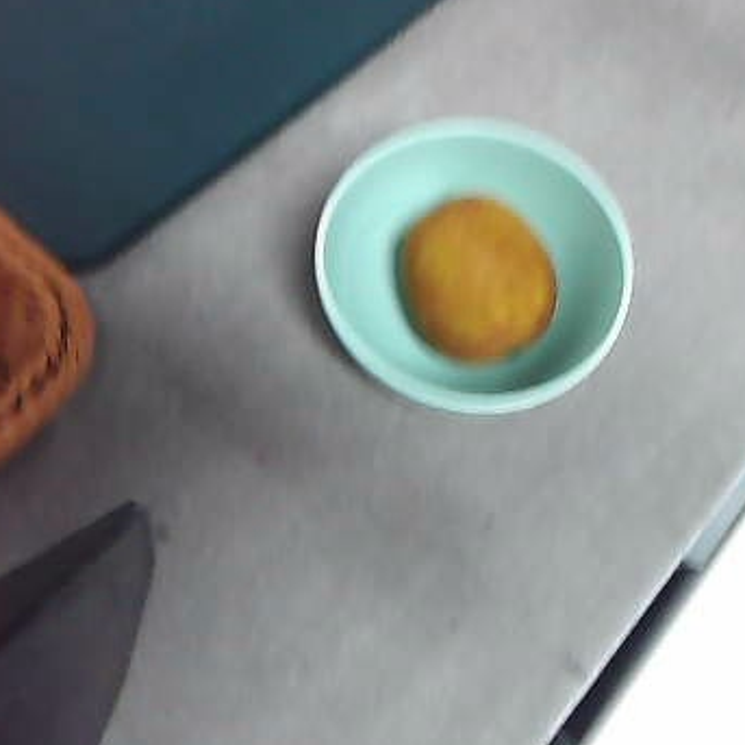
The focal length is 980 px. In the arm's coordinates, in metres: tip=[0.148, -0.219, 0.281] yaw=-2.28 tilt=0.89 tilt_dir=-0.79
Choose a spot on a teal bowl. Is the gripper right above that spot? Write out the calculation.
Teal bowl: pixel (439, 161)
Spot straight below the gripper: (411, 741)
Gap right in the picture ≈ 0.005 m
Gap up in the picture ≈ 0.217 m
Picture right, in the arm's axes = (cos(yaw), sin(yaw)) = (cos(-2.28), sin(-2.28)) = (-0.651, -0.759)
Picture up, in the arm's axes = (-sin(yaw), cos(yaw)) = (0.759, -0.651)
Move = gap right × picture right + gap up × picture up = 0.005 × (-0.651, -0.759) + 0.217 × (0.759, -0.651) = (0.161, -0.145) m
New position = tip + move = (0.148, -0.219) + (0.161, -0.145) = (0.309, -0.364) m
Distance to move = √(0.161² + (-0.145)²) = 0.217 m
Lined up (within 0.02 m)? 0.217 ≥ 0.02, so no
